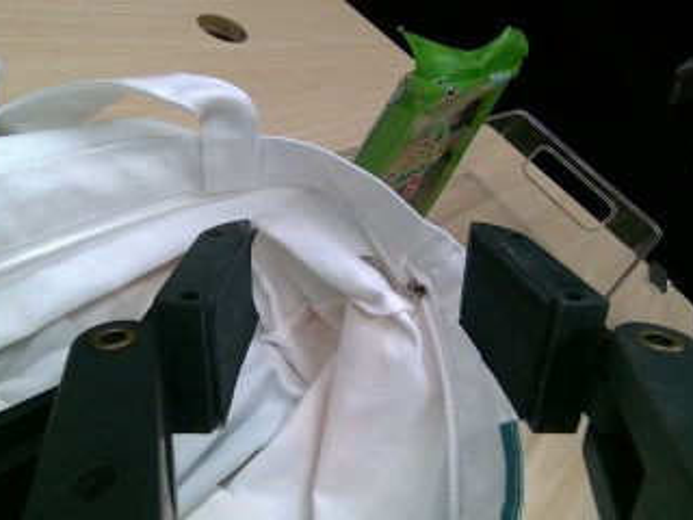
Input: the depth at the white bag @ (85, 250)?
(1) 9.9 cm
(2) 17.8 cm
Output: (2) 17.8 cm
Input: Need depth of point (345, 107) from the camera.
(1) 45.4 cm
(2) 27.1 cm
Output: (1) 45.4 cm
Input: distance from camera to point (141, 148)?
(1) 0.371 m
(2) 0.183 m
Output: (2) 0.183 m
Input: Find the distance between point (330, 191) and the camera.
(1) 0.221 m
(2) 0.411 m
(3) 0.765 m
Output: (1) 0.221 m
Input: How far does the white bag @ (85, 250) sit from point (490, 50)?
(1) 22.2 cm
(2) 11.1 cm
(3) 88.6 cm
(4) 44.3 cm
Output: (1) 22.2 cm
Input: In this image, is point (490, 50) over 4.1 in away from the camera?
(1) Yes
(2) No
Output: (1) Yes
